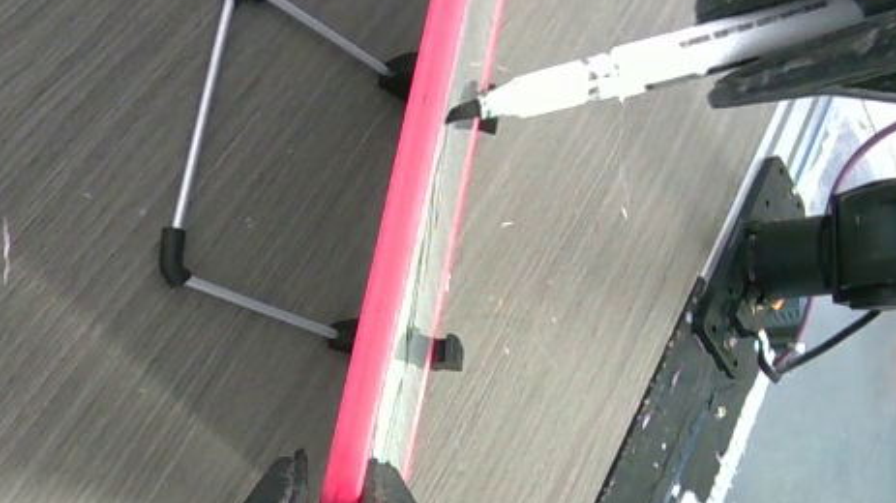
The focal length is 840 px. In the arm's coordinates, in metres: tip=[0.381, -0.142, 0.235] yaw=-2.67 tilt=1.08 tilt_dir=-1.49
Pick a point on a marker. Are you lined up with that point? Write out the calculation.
Marker: pixel (701, 51)
Where the gripper would land, going straight down: (2, 457)
Error right in the image ≈ 0.059 m
Error up in the image ≈ 0.081 m
Image right, in the arm's axes = (cos(yaw), sin(yaw)) = (cos(-2.67), sin(-2.67)) = (-0.891, -0.454)
Image up, in the arm's axes = (-sin(yaw), cos(yaw)) = (0.454, -0.891)
Move = error right * image right + error up * image up = 0.059 * (-0.891, -0.454) + 0.081 * (0.454, -0.891) = (-0.016, -0.099) m
New position = tip + move = (0.381, -0.142) + (-0.016, -0.099) = (0.365, -0.241) m
Distance to move = sqrt((-0.016)^2 + (-0.099)^2) = 0.100 m
Lined up (within 0.02 m)? 0.100 >= 0.02, so no
